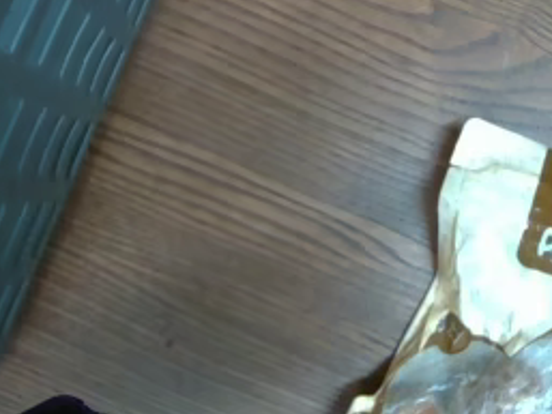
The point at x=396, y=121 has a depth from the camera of thirty-seven centimetres.
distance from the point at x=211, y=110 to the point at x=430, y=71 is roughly twelve centimetres
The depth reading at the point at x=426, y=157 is thirty-six centimetres.
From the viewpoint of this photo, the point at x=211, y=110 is thirty-eight centimetres away.
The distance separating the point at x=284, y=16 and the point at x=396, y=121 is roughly eight centimetres.
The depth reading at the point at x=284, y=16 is thirty-seven centimetres.
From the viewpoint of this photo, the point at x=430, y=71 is thirty-seven centimetres away.
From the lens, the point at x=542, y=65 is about thirty-six centimetres away.
